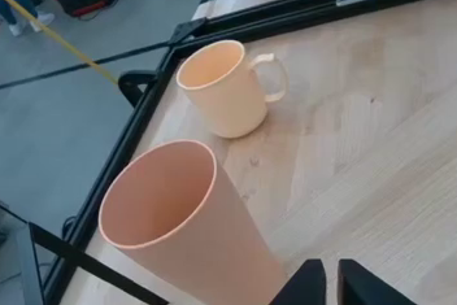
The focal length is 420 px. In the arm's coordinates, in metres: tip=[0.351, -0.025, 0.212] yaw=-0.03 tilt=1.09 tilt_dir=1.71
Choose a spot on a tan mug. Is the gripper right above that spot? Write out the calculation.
Tan mug: at (242, 108)
Where the gripper would land: below the picture
Error right in the picture ≈ -0.129 m
Error up in the picture ≈ 0.350 m
Picture right, in the arm's axes = (cos(yaw), sin(yaw)) = (cos(-0.03), sin(-0.03)) = (1.000, -0.030)
Picture up, in the arm's axes = (-sin(yaw), cos(yaw)) = (0.030, 1.000)
Move = error right * picture right + error up * picture up = -0.129 * (1.000, -0.030) + 0.350 * (0.030, 1.000) = (-0.119, 0.354) m
New position = tip + move = (0.351, -0.025) + (-0.119, 0.354) = (0.232, 0.329) m
Distance to move = sqrt((-0.119)^2 + 0.354^2) = 0.373 m
Lined up (within 0.02 m)? 0.373 >= 0.02, so no
